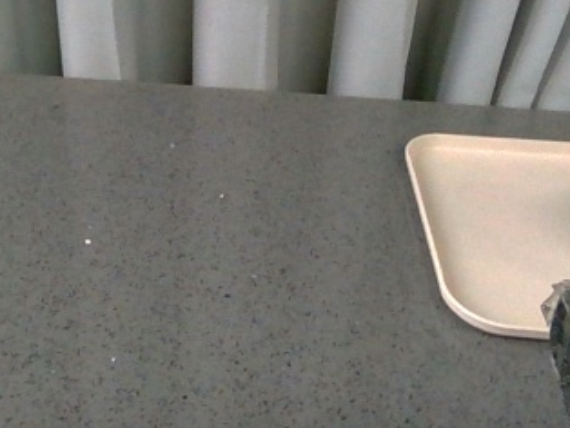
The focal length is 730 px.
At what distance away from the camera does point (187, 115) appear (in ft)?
2.178

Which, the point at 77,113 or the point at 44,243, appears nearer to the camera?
the point at 44,243

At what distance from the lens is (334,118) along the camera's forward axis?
0.681 meters

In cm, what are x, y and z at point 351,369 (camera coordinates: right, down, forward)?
(3.6, 8.8, 42.9)

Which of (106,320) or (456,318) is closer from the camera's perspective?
(106,320)

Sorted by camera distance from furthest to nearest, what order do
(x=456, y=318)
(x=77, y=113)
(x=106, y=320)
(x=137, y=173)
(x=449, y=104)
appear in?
1. (x=449, y=104)
2. (x=77, y=113)
3. (x=137, y=173)
4. (x=456, y=318)
5. (x=106, y=320)

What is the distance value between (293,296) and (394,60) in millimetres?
316

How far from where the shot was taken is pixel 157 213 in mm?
533

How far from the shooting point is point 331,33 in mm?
719

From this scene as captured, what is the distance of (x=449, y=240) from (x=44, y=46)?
0.451m

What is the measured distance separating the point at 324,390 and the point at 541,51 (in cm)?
41.9

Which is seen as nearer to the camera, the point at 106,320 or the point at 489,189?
the point at 106,320

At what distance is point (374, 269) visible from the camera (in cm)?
50.5

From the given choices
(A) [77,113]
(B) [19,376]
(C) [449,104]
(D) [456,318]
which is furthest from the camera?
(C) [449,104]

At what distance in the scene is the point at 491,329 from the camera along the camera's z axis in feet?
1.524

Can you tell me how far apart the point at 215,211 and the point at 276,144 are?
117 mm

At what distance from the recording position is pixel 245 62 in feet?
2.289

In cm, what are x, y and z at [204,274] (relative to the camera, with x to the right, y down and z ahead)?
(-5.4, 4.0, 48.3)

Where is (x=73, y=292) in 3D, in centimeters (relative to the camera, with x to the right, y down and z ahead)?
(-13.5, 5.1, 45.5)

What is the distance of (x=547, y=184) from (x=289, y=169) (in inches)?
8.15

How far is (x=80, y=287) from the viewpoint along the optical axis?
46.0 cm

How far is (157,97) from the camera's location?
687 mm

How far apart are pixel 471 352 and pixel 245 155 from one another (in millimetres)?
252
